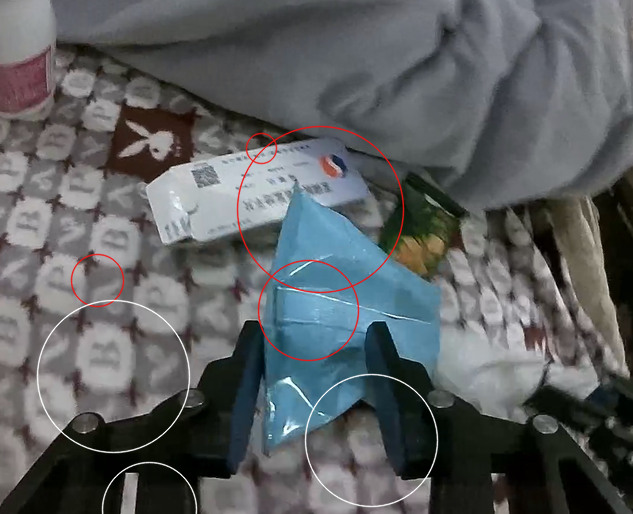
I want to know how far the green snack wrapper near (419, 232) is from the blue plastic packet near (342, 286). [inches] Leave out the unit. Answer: 3.9
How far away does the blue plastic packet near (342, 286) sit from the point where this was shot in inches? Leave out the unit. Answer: 4.8
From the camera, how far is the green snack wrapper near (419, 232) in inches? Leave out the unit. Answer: 8.1
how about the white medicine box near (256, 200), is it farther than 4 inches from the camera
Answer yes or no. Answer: Yes
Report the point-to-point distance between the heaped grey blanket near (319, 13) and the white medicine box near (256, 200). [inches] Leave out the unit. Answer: 4.0
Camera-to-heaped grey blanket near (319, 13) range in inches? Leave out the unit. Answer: 5.8
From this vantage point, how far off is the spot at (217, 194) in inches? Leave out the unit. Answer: 6.7
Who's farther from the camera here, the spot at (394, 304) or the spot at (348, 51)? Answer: spot at (348, 51)
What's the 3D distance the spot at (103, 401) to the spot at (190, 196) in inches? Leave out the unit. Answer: 4.0
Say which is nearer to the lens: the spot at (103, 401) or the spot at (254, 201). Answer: spot at (103, 401)
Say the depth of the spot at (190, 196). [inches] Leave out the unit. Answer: 6.5
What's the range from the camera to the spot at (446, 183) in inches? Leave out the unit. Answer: 9.9
